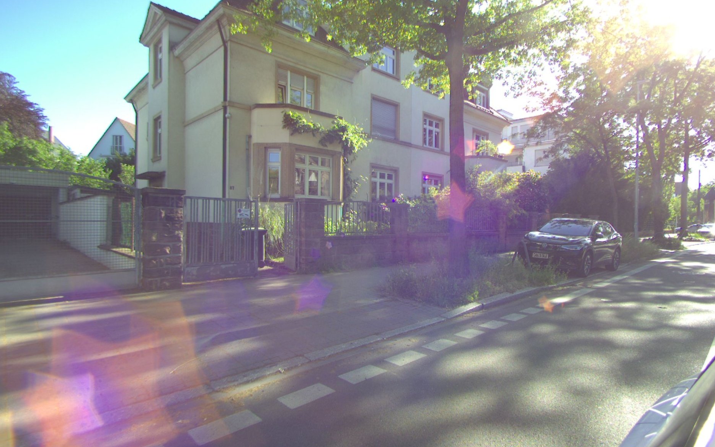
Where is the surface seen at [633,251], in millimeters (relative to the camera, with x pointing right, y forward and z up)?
(10687, 14777, -1052)

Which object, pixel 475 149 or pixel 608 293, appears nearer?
pixel 608 293

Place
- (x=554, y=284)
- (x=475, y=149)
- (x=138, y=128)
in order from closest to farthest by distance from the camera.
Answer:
1. (x=554, y=284)
2. (x=138, y=128)
3. (x=475, y=149)

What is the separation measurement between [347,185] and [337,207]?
86.9 inches

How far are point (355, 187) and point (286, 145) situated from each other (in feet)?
15.2

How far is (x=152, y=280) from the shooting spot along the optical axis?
6.89 metres

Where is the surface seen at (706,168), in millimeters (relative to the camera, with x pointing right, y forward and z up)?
(36331, 39706, 5538)

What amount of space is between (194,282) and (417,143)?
14.9m

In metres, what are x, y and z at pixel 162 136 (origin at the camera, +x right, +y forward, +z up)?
(-8.30, 16.13, 3.59)

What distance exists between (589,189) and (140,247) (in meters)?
27.4

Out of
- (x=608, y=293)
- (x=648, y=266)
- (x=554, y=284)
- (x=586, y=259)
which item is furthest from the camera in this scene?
(x=648, y=266)

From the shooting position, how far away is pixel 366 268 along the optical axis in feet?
33.3

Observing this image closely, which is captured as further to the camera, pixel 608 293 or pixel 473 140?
pixel 473 140

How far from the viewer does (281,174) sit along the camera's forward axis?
43.7ft

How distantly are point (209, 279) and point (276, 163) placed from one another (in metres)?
6.18

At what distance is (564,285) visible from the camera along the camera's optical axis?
30.4ft

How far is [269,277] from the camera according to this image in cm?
830

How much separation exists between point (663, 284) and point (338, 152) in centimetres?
1070

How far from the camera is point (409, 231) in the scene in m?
12.3

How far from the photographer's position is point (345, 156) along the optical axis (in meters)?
16.1

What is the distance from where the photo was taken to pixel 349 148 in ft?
50.1

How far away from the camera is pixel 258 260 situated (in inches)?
414

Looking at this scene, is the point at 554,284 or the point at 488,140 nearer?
the point at 554,284
